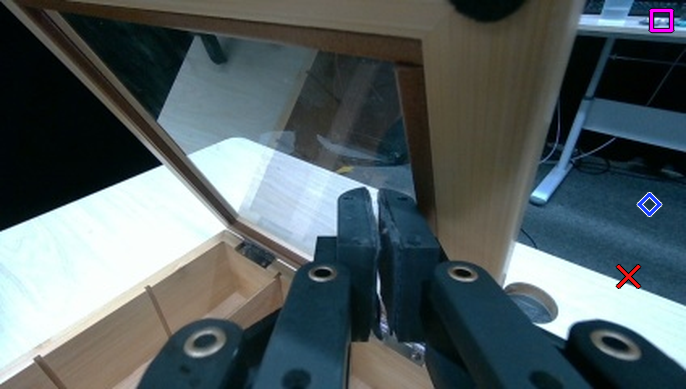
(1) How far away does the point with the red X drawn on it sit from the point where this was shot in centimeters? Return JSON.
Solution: {"result_cm": 116.2}
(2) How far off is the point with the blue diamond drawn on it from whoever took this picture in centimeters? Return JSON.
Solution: {"result_cm": 148.5}
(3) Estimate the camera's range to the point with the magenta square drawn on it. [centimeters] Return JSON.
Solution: {"result_cm": 109.0}
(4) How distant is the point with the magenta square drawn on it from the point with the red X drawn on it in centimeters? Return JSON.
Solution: {"result_cm": 81.7}
